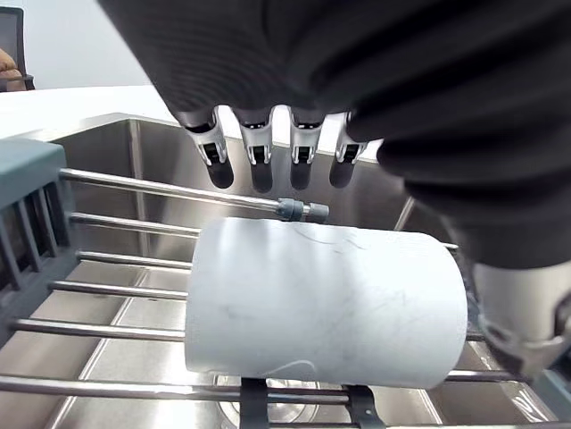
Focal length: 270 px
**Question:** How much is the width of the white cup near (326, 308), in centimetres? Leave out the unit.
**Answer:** 6.6

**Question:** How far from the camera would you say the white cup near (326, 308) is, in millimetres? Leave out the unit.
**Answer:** 103

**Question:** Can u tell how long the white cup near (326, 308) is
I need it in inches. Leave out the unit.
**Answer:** 4.4

